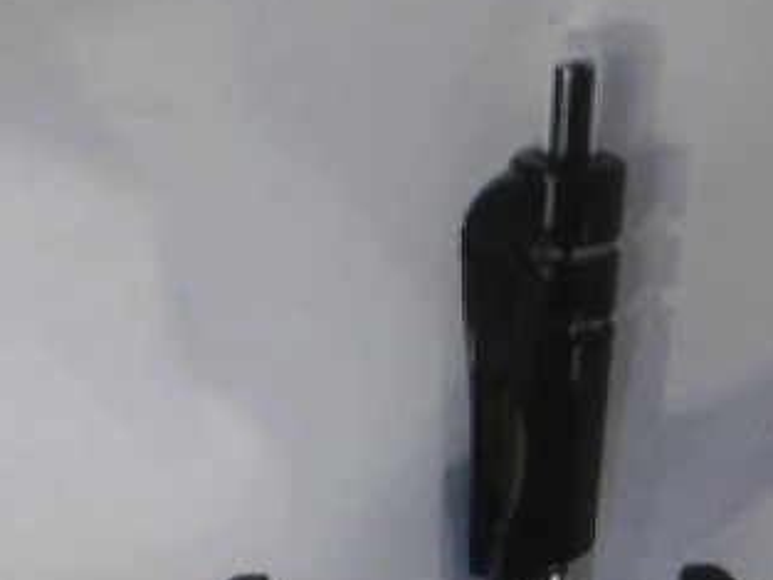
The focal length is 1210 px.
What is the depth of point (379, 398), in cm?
13.4
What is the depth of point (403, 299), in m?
0.129
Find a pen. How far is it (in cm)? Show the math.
Location: (544, 228)
Endpoints: (470, 521), (596, 531)
Apparent size = √((596 - 470)² + (531 - 521)²) = 126 px
True size ≈ 1.3 cm
Distance from the camera = focal length · true size / apparent size = 1210 · 1.3 / 126 = 12.5 cm
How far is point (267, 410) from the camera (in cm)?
13.5
